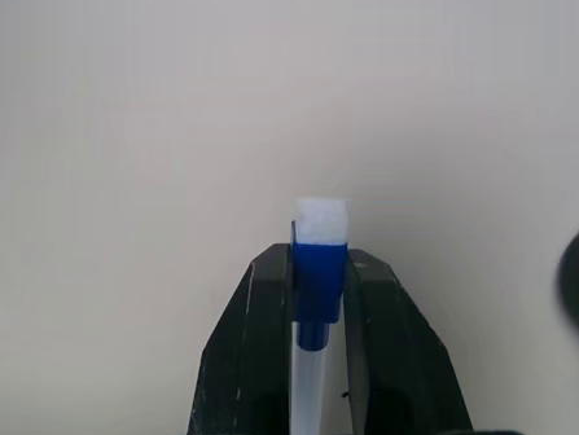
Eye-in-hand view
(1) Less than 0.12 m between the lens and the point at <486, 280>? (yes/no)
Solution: No.
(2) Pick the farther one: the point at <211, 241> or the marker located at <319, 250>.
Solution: point at <211, 241>
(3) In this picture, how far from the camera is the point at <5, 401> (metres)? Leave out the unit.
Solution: 0.203
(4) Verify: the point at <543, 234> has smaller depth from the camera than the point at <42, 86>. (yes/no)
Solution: No.
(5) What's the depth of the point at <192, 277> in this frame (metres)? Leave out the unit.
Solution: 0.201
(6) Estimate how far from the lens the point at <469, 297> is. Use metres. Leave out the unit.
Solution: 0.214
